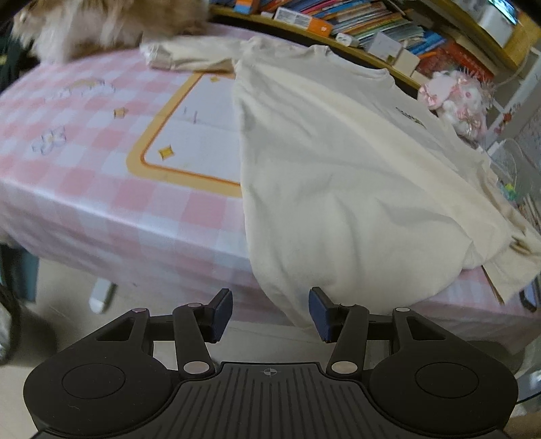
pixel x=334, y=58 observed depth - 46 centimetres
measured distance pixel x=112, y=74 to pixel x=368, y=196 - 34 centimetres
farther target (pixel x=368, y=196, pixel x=124, y=160) - pixel x=368, y=196
which nearer pixel x=475, y=211 or pixel x=289, y=154 - pixel x=289, y=154
pixel x=334, y=58 to pixel x=475, y=211 straight line - 43 centimetres
measured distance pixel x=261, y=190 to pixel x=124, y=160 - 11 centimetres
range to pixel x=112, y=74 - 23 centimetres
